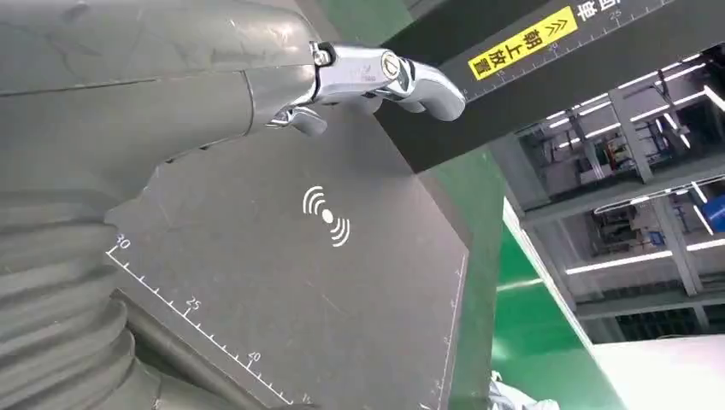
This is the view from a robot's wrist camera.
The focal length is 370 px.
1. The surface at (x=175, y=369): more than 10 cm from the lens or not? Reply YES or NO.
YES.
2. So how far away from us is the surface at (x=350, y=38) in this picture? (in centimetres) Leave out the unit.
44.4
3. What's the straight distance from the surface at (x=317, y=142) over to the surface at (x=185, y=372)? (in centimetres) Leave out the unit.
20.3
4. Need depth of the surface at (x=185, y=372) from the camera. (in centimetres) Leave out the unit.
18.6
